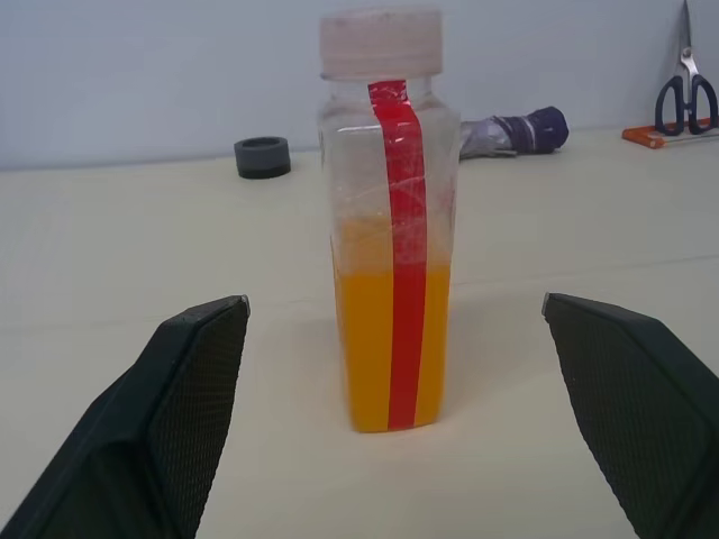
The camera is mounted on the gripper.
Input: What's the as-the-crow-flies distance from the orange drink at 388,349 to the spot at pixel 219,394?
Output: They're about 0.094 metres apart.
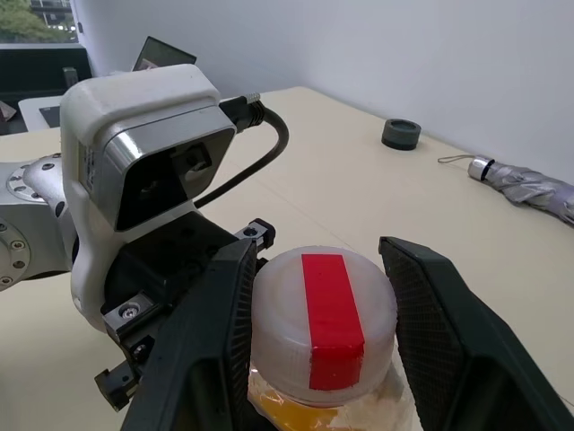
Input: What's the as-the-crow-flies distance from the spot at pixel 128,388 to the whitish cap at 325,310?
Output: They're about 0.094 metres apart.
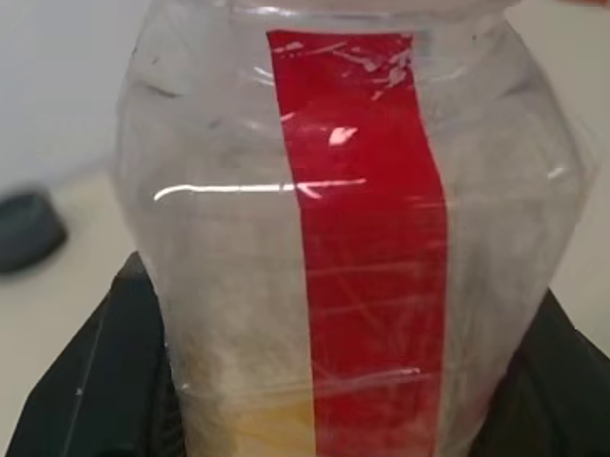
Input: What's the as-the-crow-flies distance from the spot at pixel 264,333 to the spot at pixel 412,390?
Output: They're about 0.015 metres apart.
